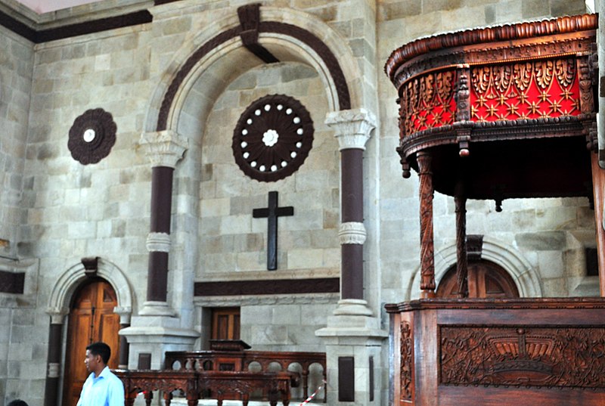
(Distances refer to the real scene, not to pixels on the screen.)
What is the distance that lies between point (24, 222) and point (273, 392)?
6087 millimetres

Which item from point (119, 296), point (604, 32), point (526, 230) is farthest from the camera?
point (119, 296)

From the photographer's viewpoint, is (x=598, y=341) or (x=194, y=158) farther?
(x=194, y=158)

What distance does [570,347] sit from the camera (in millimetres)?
4531

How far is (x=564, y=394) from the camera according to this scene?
450 cm

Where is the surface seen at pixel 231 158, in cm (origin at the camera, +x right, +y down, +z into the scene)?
(-109, -68, 1150)

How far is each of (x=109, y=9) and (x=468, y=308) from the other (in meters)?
9.55

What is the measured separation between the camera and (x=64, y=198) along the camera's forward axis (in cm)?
1219

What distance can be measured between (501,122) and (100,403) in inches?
128

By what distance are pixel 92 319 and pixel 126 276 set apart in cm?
102

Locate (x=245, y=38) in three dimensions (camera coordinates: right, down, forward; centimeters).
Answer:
(-82, -236, 1081)

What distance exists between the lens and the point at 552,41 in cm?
501

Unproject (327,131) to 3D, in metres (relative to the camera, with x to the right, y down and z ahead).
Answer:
(0.36, -1.03, 10.84)

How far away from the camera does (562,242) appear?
29.9 ft

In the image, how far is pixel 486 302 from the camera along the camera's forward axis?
466 centimetres

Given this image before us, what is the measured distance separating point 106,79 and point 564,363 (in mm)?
9581

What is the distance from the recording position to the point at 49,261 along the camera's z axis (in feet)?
39.6

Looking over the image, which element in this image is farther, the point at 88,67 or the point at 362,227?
the point at 88,67

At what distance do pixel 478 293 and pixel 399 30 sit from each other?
3.74m

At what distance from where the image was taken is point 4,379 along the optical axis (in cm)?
1180

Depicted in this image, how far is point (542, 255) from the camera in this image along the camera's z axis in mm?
9188

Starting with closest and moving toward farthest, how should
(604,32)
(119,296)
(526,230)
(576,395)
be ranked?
(604,32) < (576,395) < (526,230) < (119,296)

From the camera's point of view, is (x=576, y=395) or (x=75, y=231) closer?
(x=576, y=395)
